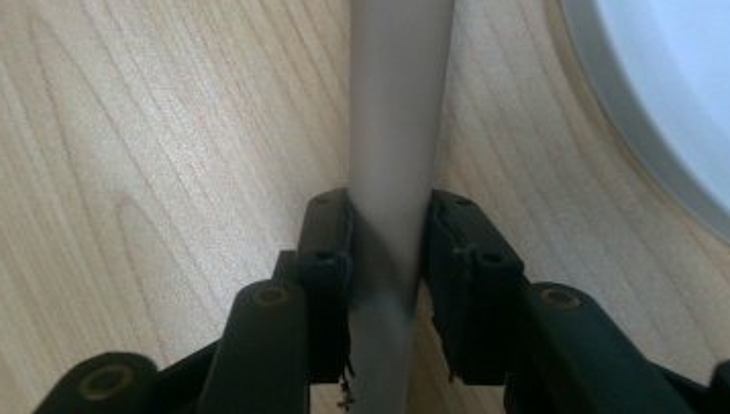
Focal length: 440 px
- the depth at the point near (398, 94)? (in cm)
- 8 cm.
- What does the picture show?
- A black gripper has its two jaws on either side of a pale rod-like object above a light wood-grain surface, with part of a pale round-edged object in view.
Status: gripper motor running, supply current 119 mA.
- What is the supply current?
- The supply current is 119 mA.
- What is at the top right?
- It is part of a pale bluish-white object with a curved rim, possibly a dish.
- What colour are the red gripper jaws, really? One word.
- Black
